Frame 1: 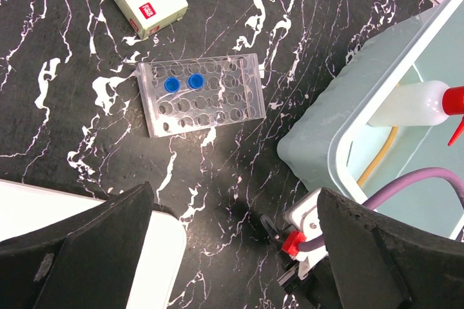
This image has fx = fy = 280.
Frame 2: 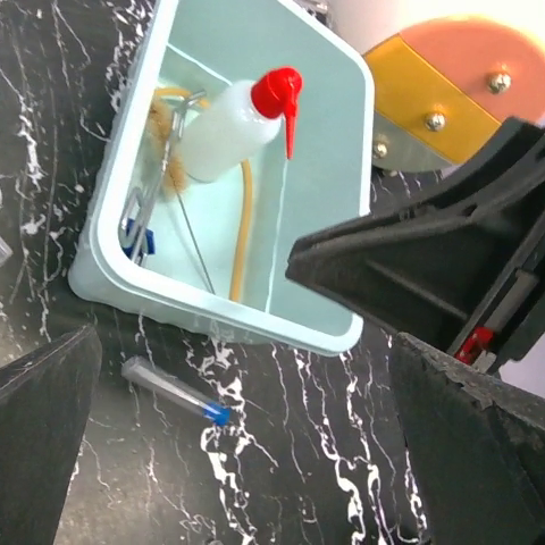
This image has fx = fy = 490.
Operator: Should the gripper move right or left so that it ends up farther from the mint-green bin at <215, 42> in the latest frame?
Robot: Right.
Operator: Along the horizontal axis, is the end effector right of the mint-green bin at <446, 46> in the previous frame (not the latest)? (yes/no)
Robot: No.
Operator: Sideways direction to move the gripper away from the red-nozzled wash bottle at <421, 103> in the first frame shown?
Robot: Left.
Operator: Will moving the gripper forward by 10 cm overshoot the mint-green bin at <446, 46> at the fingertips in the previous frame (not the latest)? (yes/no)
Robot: No.
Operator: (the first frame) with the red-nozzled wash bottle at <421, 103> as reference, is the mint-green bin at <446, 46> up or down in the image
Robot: Up.
